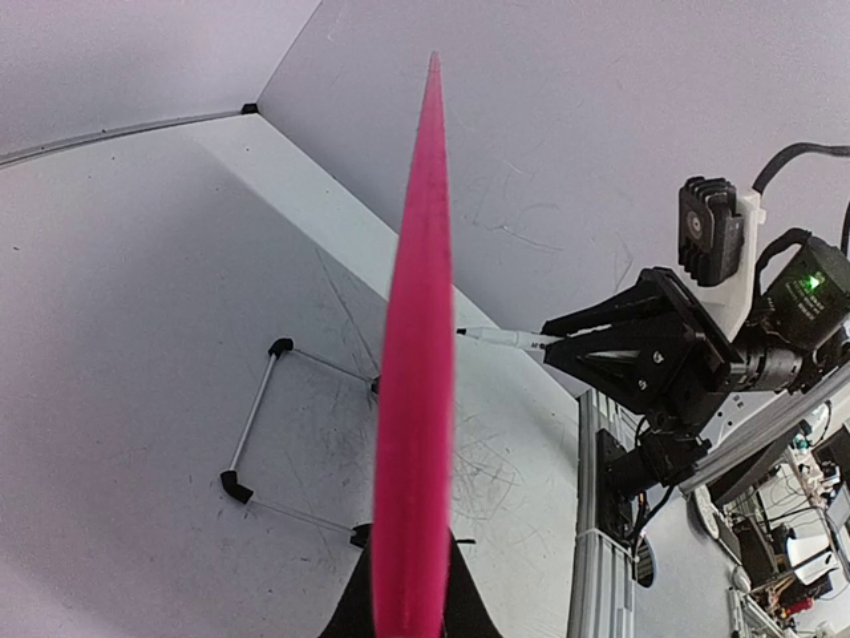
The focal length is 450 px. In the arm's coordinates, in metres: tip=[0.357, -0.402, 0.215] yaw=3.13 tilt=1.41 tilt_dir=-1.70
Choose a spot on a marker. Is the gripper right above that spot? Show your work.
Marker: pixel (523, 339)
Where the gripper would land: (201, 634)
Error right in the image ≈ 0.084 m
Error up in the image ≈ 0.142 m
Image right, in the arm's axes = (cos(yaw), sin(yaw)) = (cos(3.13), sin(3.13)) = (-1.000, 0.012)
Image up, in the arm's axes = (-sin(yaw), cos(yaw)) = (-0.012, -1.000)
Move = error right × image right + error up × image up = 0.084 × (-1.000, 0.012) + 0.142 × (-0.012, -1.000) = (-0.086, -0.141) m
New position = tip + move = (0.357, -0.402) + (-0.086, -0.141) = (0.271, -0.543) m
Length of the move = √((-0.086)² + (-0.141)²) = 0.165 m
Lined up (within 0.02 m)? 0.165 ≥ 0.02, so no
